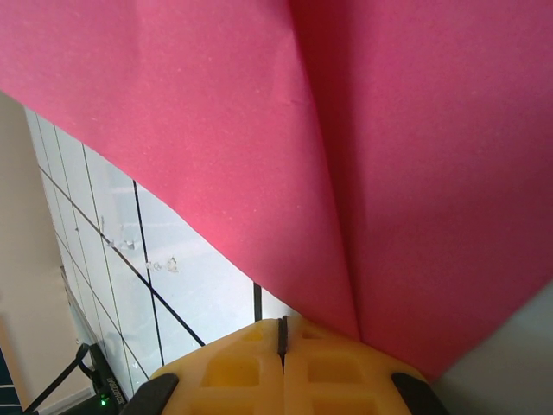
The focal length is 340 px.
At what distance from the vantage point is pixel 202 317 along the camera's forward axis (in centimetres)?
14.4

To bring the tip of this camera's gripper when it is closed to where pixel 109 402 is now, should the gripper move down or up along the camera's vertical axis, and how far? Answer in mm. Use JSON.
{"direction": "down", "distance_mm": 174}

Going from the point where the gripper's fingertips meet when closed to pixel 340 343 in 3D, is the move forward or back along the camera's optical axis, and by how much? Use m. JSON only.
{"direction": "back", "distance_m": 0.019}

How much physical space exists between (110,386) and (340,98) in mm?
438

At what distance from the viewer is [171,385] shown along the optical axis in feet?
0.20

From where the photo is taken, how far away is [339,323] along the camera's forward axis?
0.08 metres

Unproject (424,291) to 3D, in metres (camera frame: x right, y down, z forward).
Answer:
(0.027, 0.014, 0.061)

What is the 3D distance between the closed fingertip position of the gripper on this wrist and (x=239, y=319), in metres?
0.03

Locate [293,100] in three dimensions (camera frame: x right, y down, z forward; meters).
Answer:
(0.003, -0.023, 0.069)

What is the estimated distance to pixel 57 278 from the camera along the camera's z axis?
1.932 ft

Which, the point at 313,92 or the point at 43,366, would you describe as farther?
the point at 43,366

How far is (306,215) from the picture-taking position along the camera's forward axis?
0.08 meters

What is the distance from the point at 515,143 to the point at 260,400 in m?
0.05

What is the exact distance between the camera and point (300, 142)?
0.07 m

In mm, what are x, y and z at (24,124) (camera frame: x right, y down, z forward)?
(-353, -122, 475)

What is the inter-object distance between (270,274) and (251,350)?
23 millimetres

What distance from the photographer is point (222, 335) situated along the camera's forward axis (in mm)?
133

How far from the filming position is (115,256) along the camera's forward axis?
24.5 centimetres

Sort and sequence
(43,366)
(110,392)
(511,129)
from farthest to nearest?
(43,366) > (110,392) > (511,129)

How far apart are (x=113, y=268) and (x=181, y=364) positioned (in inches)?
8.57

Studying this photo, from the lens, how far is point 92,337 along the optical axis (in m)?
0.46

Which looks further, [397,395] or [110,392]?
[110,392]

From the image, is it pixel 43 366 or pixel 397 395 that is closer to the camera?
pixel 397 395

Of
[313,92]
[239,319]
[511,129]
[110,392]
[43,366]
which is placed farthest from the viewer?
[43,366]

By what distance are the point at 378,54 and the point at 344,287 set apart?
4.7 centimetres

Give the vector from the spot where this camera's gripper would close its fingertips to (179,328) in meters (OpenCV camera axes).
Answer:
(-0.051, 0.025, 0.079)

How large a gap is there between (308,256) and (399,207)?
27 millimetres
